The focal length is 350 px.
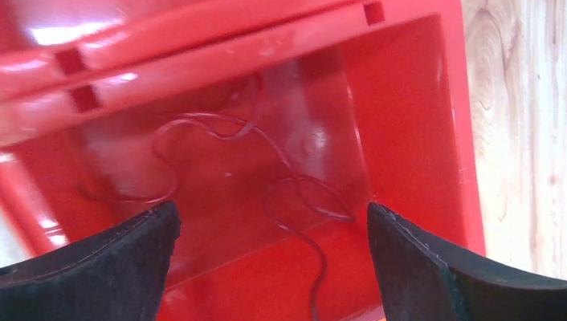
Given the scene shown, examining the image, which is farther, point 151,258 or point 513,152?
point 513,152

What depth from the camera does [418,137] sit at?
14.9cm

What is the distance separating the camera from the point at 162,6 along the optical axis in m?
0.160

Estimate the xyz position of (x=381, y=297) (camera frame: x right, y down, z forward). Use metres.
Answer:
(0.040, 0.056, 0.139)

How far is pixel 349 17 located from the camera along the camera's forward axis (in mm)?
107

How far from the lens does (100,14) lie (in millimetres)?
154

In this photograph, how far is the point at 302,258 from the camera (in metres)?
0.186

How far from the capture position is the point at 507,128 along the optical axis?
23.9cm

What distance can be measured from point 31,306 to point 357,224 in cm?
16.8

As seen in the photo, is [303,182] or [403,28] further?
[303,182]

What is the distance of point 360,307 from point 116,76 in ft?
0.399

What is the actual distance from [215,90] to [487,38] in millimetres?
175

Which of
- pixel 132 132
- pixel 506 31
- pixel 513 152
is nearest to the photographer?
pixel 132 132

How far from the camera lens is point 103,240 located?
0.323 feet

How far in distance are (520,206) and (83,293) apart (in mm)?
288

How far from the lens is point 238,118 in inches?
7.15

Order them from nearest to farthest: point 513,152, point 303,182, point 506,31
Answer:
point 303,182 < point 506,31 < point 513,152

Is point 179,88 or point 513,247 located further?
point 513,247

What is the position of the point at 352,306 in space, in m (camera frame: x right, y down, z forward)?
(0.029, 0.061, 0.141)

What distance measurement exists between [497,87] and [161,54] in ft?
0.731

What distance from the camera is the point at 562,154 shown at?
25.9 cm

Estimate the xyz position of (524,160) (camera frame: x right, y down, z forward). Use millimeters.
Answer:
(177, 0, 249)
